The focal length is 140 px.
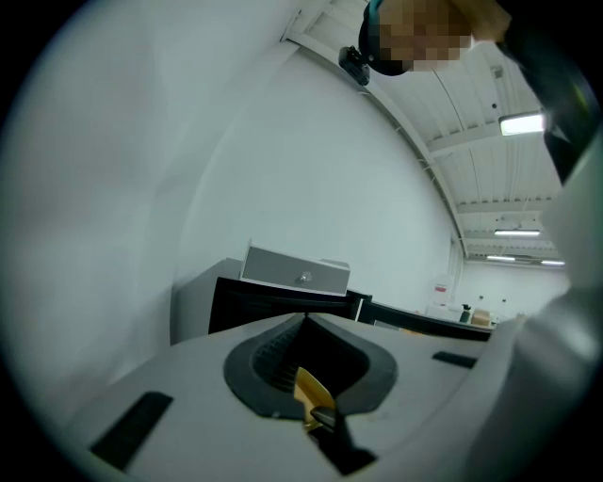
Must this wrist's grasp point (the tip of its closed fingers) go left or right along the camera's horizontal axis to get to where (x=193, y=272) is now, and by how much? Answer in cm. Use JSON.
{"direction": "left", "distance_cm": 42.9}

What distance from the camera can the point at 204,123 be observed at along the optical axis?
434 millimetres

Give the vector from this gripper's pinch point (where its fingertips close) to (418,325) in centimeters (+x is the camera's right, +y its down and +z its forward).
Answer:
(25.6, 14.0, 13.1)

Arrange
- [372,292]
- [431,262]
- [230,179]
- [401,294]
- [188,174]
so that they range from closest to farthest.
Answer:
[188,174] → [230,179] → [372,292] → [401,294] → [431,262]

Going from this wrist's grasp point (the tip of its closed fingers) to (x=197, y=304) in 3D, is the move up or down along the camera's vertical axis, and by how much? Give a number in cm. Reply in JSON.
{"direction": "down", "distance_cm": 20.3}

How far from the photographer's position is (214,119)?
0.452 meters

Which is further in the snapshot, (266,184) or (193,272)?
(266,184)

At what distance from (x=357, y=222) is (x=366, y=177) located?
1.216 ft

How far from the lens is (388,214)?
106.9 cm

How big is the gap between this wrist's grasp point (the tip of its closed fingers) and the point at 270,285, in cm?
16.0

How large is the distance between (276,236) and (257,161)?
1.187ft

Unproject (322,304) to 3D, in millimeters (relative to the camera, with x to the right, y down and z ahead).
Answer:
(47, 150, 314)

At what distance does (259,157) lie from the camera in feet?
1.943

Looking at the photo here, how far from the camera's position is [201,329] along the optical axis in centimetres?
46.1

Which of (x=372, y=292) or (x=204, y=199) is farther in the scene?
(x=372, y=292)

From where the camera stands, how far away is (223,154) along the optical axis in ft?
1.684

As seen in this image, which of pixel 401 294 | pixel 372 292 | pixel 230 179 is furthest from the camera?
pixel 401 294

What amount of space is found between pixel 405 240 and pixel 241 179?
1441 mm

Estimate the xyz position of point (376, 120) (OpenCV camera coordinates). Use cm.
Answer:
(74.2, -120.7, 108.1)

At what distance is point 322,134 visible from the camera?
0.770 m

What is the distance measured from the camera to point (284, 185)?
2.145ft

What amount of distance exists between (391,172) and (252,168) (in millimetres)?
1228

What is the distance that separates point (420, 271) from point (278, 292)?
187.8 cm

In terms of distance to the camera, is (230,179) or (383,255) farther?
(383,255)

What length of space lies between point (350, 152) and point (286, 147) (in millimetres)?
500

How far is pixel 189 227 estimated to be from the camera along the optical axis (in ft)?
1.514

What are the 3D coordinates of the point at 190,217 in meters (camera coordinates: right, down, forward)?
(-0.429, -0.088, 0.461)
